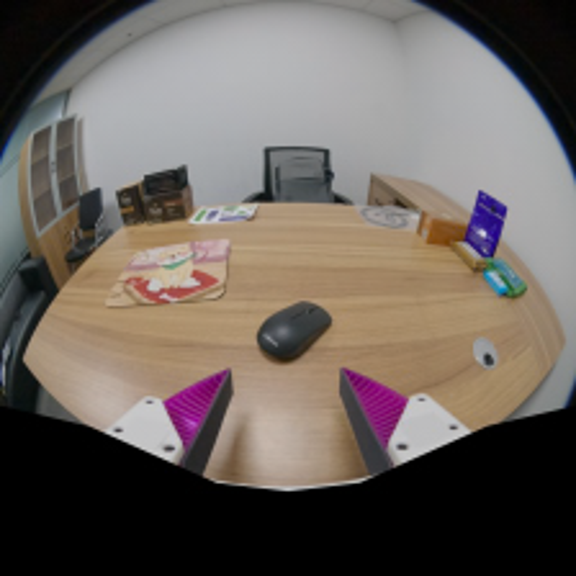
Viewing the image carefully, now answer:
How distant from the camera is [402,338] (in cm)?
29.2

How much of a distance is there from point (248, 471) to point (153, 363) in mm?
187

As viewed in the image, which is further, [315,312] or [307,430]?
[315,312]

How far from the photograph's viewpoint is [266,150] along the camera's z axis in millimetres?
1235

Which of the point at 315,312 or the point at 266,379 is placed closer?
the point at 266,379

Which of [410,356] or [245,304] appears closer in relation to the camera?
[410,356]

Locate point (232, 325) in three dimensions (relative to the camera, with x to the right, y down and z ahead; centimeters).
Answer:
(-7.9, 5.5, 31.2)

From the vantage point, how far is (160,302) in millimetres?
343

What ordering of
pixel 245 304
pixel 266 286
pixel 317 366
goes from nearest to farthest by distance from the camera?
pixel 317 366
pixel 245 304
pixel 266 286

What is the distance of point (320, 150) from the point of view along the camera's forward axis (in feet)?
4.070

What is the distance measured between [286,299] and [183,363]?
0.183 metres

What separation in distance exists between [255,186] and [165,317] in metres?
1.634

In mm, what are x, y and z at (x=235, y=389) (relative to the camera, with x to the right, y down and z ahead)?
(-61, 119, 236)

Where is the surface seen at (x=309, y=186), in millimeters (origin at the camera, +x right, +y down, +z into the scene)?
(122, -571, 1188)

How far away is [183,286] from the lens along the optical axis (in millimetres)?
375

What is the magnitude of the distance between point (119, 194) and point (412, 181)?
1656mm

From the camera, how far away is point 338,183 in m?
1.666

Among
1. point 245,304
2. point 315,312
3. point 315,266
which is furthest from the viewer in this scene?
point 315,266

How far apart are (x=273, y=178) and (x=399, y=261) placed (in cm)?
109.0

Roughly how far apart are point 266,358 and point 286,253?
0.251 metres

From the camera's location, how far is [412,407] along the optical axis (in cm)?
8.9

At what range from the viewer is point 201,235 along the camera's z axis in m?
0.535

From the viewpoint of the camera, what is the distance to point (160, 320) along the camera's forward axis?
1.028ft
